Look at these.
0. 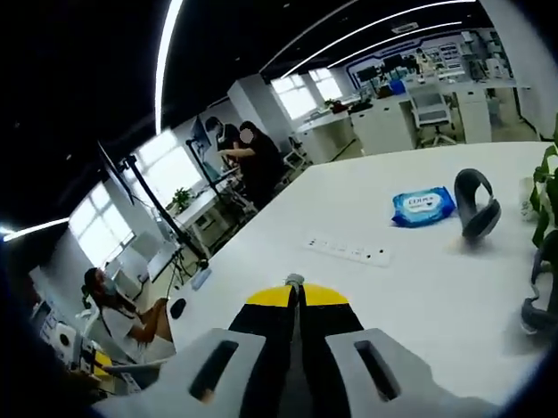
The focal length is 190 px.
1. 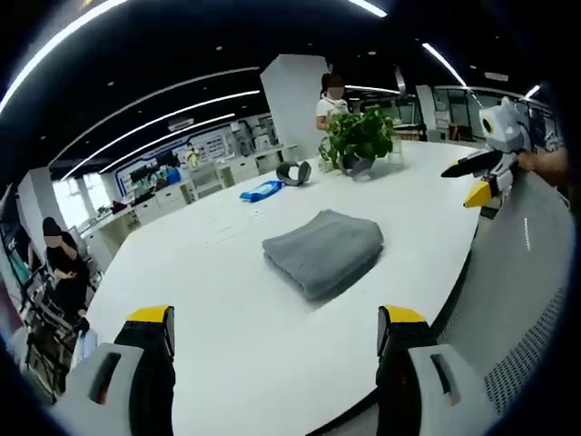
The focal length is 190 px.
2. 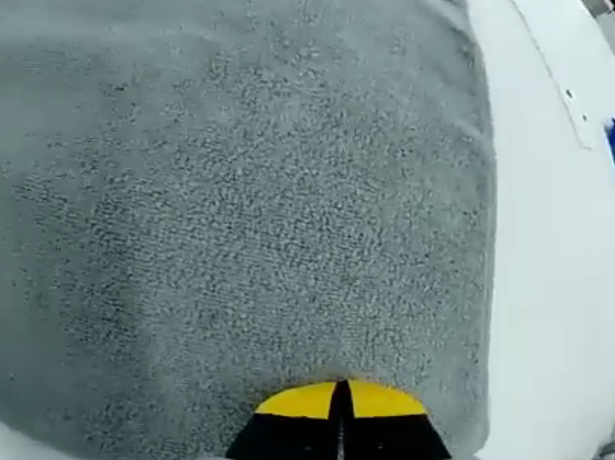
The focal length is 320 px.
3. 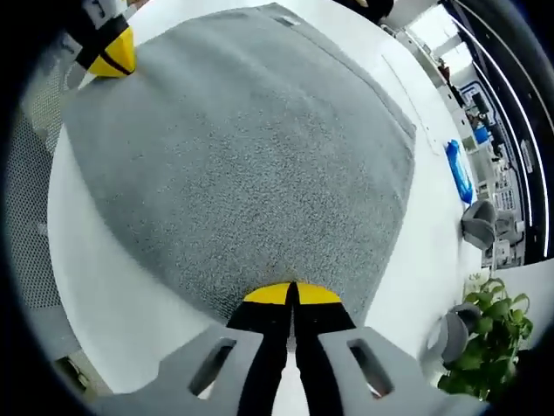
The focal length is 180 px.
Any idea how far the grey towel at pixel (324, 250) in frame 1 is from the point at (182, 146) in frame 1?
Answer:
618.0 cm
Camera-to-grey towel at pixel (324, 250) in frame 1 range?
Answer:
31.2 cm
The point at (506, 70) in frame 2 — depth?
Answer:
19.3 cm
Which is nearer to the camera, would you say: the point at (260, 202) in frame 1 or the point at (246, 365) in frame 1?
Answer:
The point at (246, 365) in frame 1
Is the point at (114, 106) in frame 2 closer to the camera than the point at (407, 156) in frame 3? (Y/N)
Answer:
Y
